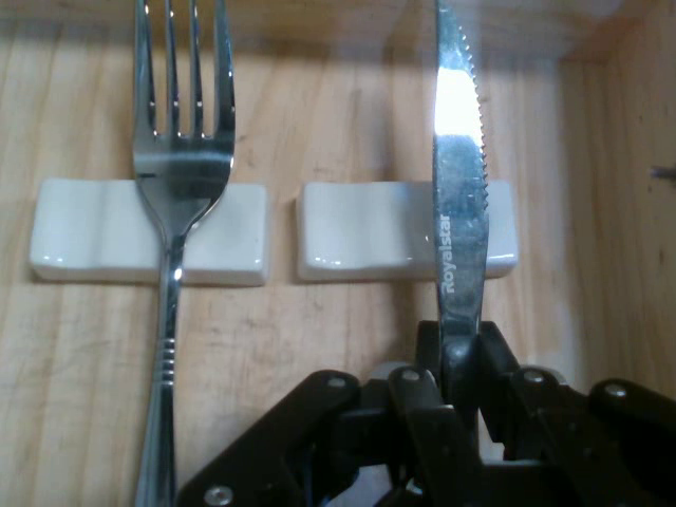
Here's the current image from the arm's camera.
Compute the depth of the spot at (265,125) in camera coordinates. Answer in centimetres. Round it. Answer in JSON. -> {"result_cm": 24}
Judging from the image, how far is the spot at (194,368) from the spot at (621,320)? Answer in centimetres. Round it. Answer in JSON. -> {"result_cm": 15}
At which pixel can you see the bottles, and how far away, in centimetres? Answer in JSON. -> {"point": null, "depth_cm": null}
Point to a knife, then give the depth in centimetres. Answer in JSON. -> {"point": [459, 191], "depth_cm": 18}
